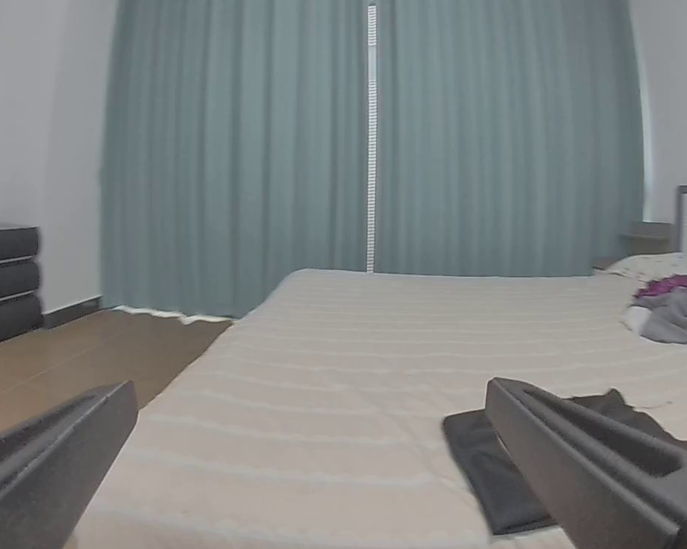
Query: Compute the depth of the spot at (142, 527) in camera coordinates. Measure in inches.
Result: ~13.4 inches
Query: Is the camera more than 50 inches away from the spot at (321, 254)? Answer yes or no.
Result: yes
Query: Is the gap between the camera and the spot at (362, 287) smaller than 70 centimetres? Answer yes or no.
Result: no
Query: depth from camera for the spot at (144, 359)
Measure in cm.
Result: ~156.4 centimetres
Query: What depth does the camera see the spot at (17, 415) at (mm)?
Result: ~964 millimetres
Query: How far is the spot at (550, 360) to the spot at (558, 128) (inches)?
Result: ~66.5 inches
